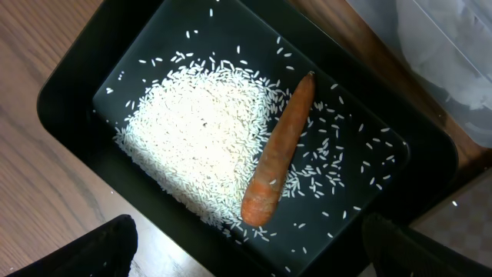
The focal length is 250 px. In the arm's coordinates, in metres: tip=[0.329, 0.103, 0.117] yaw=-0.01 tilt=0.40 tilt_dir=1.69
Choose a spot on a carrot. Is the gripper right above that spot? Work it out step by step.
Carrot: at (264, 191)
Where the gripper would land: (253, 174)
Gap right in the picture ≈ 0.008 m
Gap up in the picture ≈ -0.012 m
Picture right, in the arm's axes = (cos(yaw), sin(yaw)) = (cos(-0.01), sin(-0.01)) = (1.000, -0.010)
Picture up, in the arm's axes = (-sin(yaw), cos(yaw)) = (0.010, 1.000)
Move = gap right × picture right + gap up × picture up = 0.008 × (1.000, -0.010) + (-0.012) × (0.010, 1.000) = (0.008, -0.012) m
Target = tip + move = (0.329, 0.103) + (0.008, -0.012) = (0.337, 0.091) m
Length of the move = √(0.008² + (-0.012)²) = 0.014 m
Lined up (within 0.02 m)? 0.014 < 0.02, so yes
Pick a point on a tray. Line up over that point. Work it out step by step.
Tray: at (420, 170)
Where the gripper would land: (253, 174)
Gap right in the picture ≈ 0.132 m
Gap up in the picture ≈ 0.005 m
Picture right, in the arm's axes = (cos(yaw), sin(yaw)) = (cos(-0.01), sin(-0.01)) = (1.000, -0.010)
Picture up, in the arm's axes = (-sin(yaw), cos(yaw)) = (0.010, 1.000)
Move = gap right × picture right + gap up × picture up = 0.132 × (1.000, -0.010) + 0.005 × (0.010, 1.000) = (0.132, 0.004) m
Target = tip + move = (0.329, 0.103) + (0.132, 0.004) = (0.461, 0.107) m
Length of the move = √(0.132² + 0.004²) = 0.132 m
Lined up before moving (within 0.02 m)? 0.132 ≥ 0.02, so no
